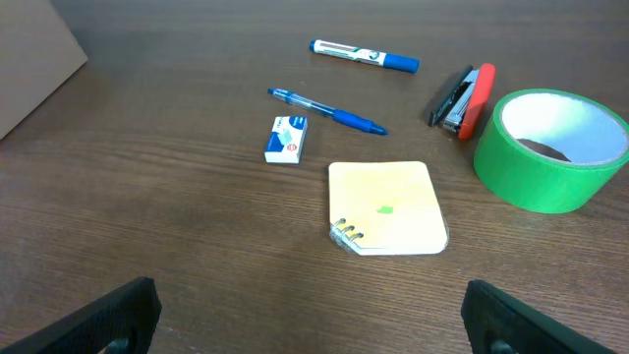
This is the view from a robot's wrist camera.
<question>Would a 70 millimetres advance of the TCP along its approach vector fall short of the yellow notepad near (383, 198)? (Y/N)</question>
<answer>Y</answer>
<question>how far to the small white-blue eraser box near (282, 152) from the fingertips
(in millimeters)</question>
<answer>199</answer>
<question>You're trying to reach the blue pen near (344, 117). Move left or right?</question>
<answer>right</answer>
<question>Relative to the gripper, how far over to the left or right is the yellow notepad near (383, 198)? (in millimeters) Use signs: + is left.</question>
<answer>-55</answer>
<question>How far forward is the green tape roll near (521, 158), measured from the fingertips along where the gripper points? (in millimeters)</question>
<answer>135</answer>
<question>Sideways adjustment for the green tape roll near (521, 158)? (in millimeters) Use signs: + is left.</question>
<answer>-145</answer>
<question>please estimate depth for the blue pen near (344, 117)
(in millimeters)</question>
<answer>317</answer>
